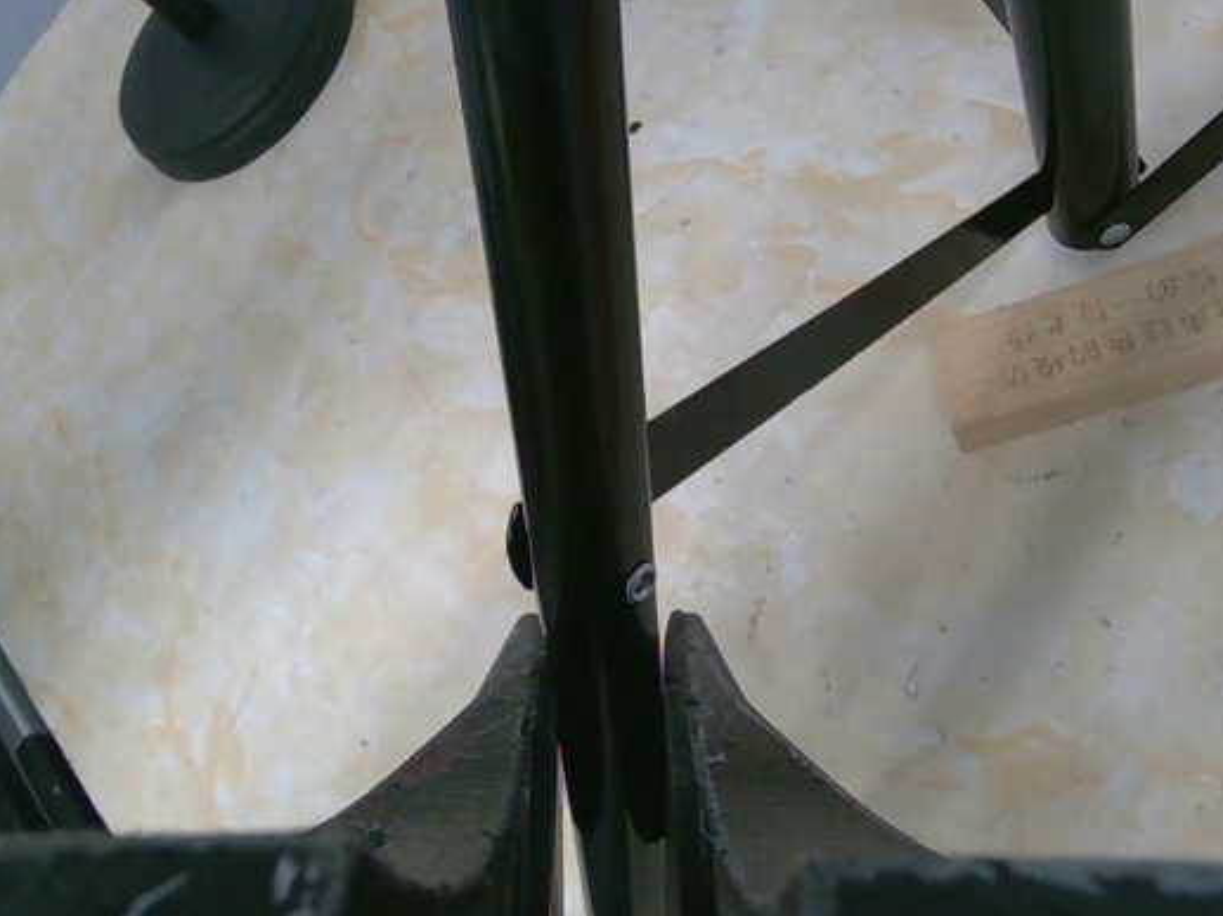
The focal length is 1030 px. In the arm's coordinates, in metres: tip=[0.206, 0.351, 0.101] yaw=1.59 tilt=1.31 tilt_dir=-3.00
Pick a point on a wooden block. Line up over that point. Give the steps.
Wooden block: pixel (1219, 308)
Going straight down, the gripper lands at: (810, 736)
Error right in the image ≈ 0.094 m
Error up in the image ≈ 0.072 m
Image right, in the arm's axes = (cos(yaw), sin(yaw)) = (cos(1.59), sin(1.59)) = (-0.019, 1.000)
Image up, in the arm's axes = (-sin(yaw), cos(yaw)) = (-1.000, -0.019)
Move = error right × image right + error up × image up = 0.094 × (-0.019, 1.000) + 0.072 × (-1.000, -0.019) = (-0.074, 0.093) m
New position = tip + move = (0.206, 0.351) + (-0.074, 0.093) = (0.132, 0.444) m
Distance to move = √((-0.074)² + 0.093²) = 0.119 m
Lined up before moving (within 0.02 m)? 0.119 ≥ 0.02, so no
